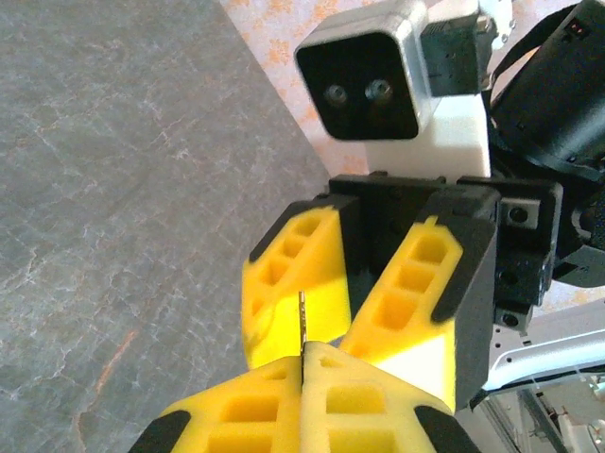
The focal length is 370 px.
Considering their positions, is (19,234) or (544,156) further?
(19,234)

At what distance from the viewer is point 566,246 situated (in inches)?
7.96

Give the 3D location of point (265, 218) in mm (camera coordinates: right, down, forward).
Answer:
(-45, -12, 516)

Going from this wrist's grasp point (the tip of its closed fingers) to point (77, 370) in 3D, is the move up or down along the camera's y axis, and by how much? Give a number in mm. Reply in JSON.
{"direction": "down", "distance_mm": 67}

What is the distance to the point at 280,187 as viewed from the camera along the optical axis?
1.922 ft

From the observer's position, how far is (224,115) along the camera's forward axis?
0.557m

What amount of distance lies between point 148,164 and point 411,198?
330mm

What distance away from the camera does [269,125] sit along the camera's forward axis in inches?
25.73

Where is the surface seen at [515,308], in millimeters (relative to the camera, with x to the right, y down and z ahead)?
(85, 32, 144)

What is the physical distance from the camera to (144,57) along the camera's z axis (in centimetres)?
47.4

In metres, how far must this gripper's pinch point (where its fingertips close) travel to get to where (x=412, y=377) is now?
0.029

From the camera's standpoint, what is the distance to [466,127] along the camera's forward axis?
140mm

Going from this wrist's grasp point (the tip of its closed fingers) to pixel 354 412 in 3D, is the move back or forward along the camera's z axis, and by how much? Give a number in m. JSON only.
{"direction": "back", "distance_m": 0.021}

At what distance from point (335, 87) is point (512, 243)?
0.291 ft

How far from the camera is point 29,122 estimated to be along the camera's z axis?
318mm

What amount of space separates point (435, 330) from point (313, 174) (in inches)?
24.23

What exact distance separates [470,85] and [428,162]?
4.3cm

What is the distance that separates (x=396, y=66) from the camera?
11.7cm

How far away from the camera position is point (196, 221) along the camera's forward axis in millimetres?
413

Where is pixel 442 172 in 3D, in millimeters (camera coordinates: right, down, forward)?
(61, -23, 156)

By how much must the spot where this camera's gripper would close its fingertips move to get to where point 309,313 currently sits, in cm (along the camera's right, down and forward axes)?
(0.3, -0.3, 4.4)

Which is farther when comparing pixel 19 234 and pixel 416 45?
pixel 19 234

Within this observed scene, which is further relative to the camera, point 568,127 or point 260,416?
point 568,127

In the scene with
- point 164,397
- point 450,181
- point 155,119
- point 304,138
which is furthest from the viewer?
point 304,138

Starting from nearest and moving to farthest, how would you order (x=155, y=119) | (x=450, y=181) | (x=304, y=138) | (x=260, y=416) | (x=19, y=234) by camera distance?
1. (x=260, y=416)
2. (x=450, y=181)
3. (x=19, y=234)
4. (x=155, y=119)
5. (x=304, y=138)

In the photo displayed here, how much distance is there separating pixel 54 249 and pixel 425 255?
28.3 centimetres

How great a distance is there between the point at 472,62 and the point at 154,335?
30.4 centimetres
